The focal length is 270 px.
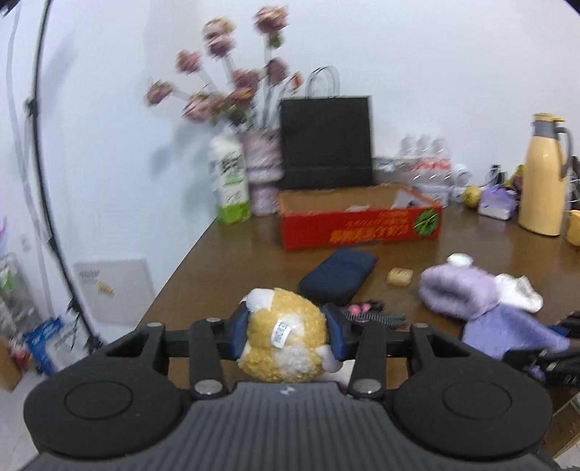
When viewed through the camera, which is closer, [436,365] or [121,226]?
[436,365]

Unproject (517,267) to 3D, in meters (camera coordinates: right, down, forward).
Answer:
(0.401, 0.046, 0.348)

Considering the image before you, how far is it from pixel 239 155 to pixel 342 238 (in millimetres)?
364

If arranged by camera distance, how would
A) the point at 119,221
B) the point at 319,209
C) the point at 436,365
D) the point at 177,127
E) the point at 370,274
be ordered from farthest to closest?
the point at 119,221
the point at 177,127
the point at 319,209
the point at 370,274
the point at 436,365

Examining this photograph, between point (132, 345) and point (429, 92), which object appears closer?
point (132, 345)

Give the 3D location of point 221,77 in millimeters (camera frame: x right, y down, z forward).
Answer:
(-212, -515, 720)

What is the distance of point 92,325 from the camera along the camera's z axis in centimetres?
104.8

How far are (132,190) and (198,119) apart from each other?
1.485 ft

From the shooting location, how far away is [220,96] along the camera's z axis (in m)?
0.631

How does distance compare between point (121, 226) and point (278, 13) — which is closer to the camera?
point (278, 13)

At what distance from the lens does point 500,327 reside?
0.742ft

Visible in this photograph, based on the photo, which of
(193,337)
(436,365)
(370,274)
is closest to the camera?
(436,365)

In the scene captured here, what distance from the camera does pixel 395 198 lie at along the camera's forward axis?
2.275 ft

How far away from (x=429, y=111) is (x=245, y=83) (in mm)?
617

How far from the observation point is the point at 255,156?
0.691m

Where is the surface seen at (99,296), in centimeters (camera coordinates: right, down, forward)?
(-85.2, 24.6, 98.0)

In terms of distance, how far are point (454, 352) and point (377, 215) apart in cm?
42.3

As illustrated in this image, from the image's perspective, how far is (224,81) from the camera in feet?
2.379

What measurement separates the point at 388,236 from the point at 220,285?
1.046ft

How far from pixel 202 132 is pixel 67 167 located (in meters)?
0.619

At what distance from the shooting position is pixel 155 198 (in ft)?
2.787

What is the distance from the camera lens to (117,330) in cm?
104.5

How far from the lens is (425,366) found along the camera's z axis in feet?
0.216
